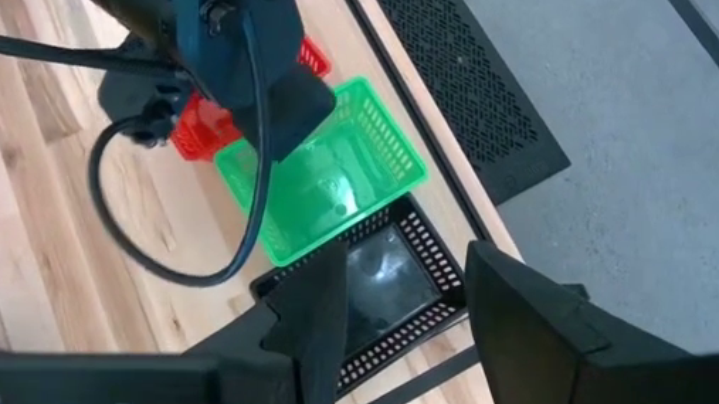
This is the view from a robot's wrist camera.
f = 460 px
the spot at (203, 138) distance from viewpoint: 40.3 cm.
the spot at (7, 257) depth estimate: 46.0 cm.
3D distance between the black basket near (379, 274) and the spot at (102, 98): 27.3 cm.
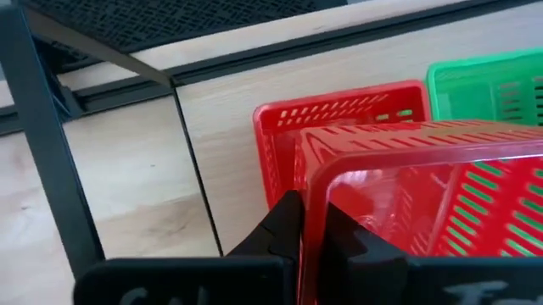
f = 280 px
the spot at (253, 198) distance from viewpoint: 22.4 cm.
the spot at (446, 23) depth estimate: 24.4 cm.
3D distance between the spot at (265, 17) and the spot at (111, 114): 38.4 cm.
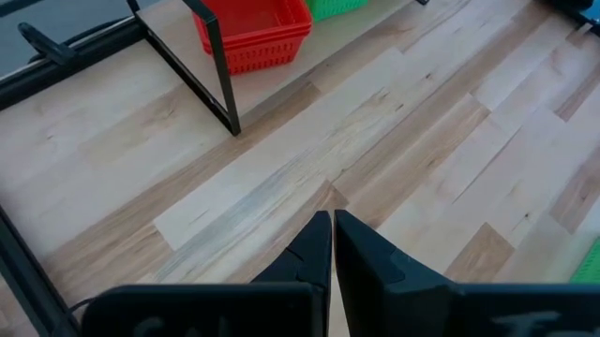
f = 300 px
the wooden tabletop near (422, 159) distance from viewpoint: 40.1 cm.
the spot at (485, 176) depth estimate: 40.2 cm.
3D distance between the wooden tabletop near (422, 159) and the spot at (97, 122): 41.5 cm.
